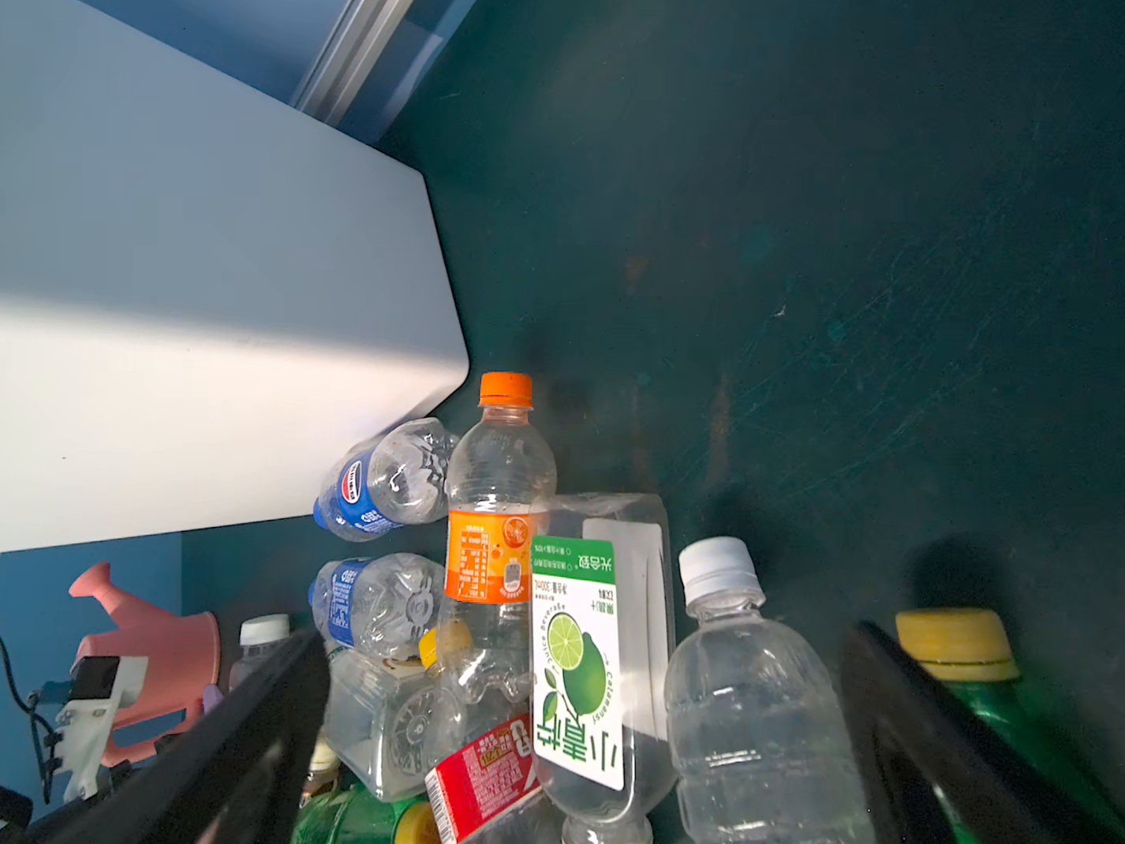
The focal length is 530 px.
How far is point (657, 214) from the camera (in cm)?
29.2
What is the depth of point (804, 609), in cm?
21.9
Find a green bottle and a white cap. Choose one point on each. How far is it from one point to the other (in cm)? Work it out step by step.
Green bottle: at (953, 639), depth ≈ 16.5 cm
White cap: at (716, 566), depth ≈ 21.6 cm
Gap across the image ≈ 5.9 cm
Depth gap = 21.6 - 16.5 = 5.1 cm
Distance = √(gap across the image² + depth gap²) = √(5.9² + 5.1²) = 7.8 cm
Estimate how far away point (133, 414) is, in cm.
27.2
